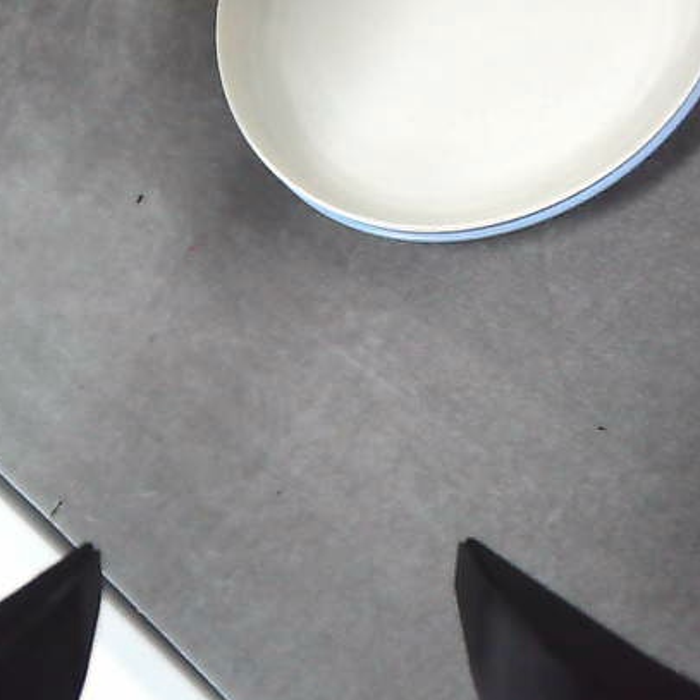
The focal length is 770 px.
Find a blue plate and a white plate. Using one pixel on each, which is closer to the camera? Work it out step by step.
Blue plate: pixel (676, 122), depth ≈ 27.4 cm
White plate: pixel (468, 83), depth ≈ 32.9 cm
Compare the depths: 27.4 < 32.9
Answer: blue plate
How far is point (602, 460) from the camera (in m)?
0.286
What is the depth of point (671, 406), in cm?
28.1
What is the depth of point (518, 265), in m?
0.312
